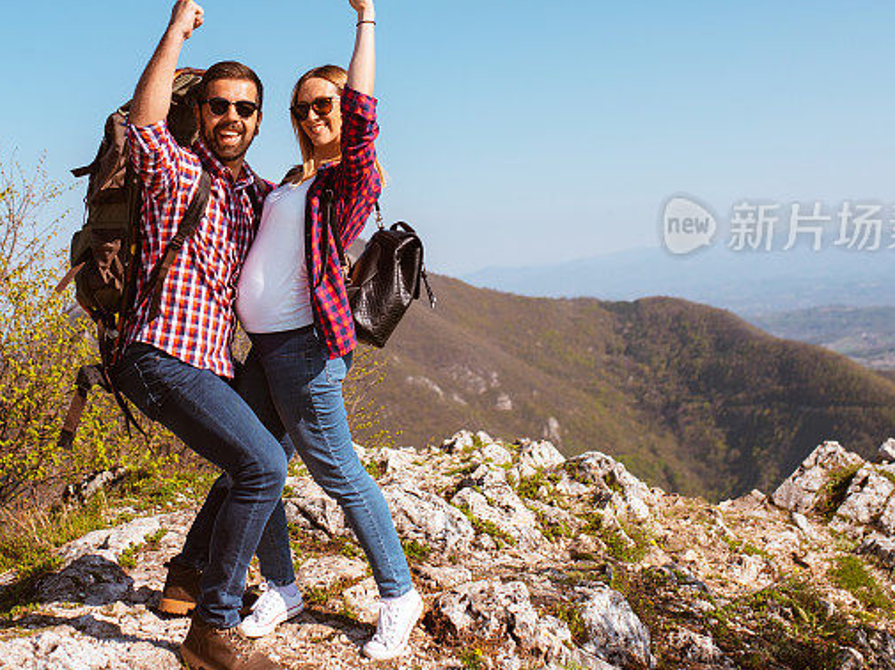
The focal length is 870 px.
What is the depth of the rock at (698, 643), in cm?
526.2
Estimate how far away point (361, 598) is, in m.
5.098
